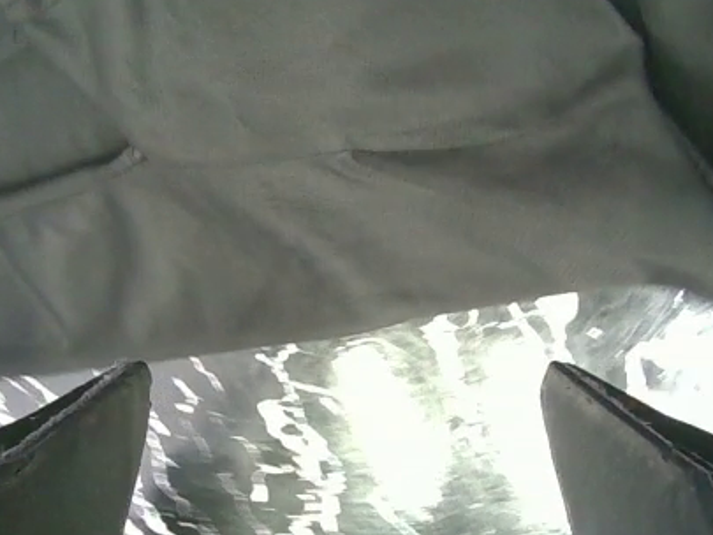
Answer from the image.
What lateral offset separates the fabric at <120, 108> from the gripper's fingertips?
Answer: About 8.1 centimetres left.
how far till the fingertips are even with the fabric at <120, 108>
Answer: 12.9 centimetres or so.
